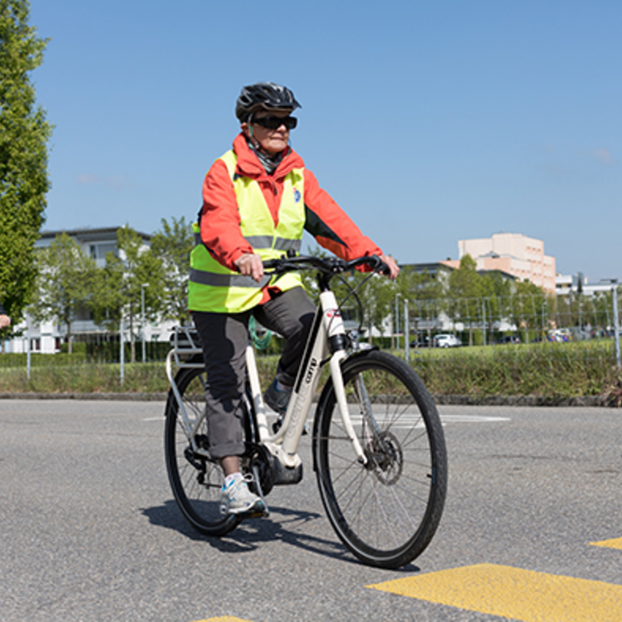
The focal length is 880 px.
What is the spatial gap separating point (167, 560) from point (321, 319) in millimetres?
1253

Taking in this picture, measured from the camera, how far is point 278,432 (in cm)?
398

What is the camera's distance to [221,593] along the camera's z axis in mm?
3270

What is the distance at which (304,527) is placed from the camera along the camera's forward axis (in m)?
4.39

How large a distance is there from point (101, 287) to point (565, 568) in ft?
195

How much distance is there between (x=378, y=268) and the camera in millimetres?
3871

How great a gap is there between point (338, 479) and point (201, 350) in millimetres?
1000

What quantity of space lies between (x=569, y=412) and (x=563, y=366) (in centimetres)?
240

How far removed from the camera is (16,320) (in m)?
26.0

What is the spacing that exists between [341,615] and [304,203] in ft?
6.60

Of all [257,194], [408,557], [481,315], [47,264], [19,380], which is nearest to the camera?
[408,557]

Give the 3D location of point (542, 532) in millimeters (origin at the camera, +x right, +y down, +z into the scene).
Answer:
(1088, 1037, 4117)

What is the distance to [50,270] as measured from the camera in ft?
200

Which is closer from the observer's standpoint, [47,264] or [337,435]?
[337,435]

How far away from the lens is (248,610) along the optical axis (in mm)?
3012

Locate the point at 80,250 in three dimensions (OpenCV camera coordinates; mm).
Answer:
(-16353, -4313, 62156)

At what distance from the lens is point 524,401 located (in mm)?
13344

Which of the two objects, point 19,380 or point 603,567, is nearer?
point 603,567

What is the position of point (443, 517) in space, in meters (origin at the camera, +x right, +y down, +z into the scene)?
(0.68, 1.06, 4.52)

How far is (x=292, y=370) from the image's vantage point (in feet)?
13.3

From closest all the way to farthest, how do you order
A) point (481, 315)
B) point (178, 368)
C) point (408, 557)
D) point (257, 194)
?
point (408, 557) → point (257, 194) → point (178, 368) → point (481, 315)

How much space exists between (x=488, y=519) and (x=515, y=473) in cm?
167

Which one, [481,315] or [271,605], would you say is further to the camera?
[481,315]
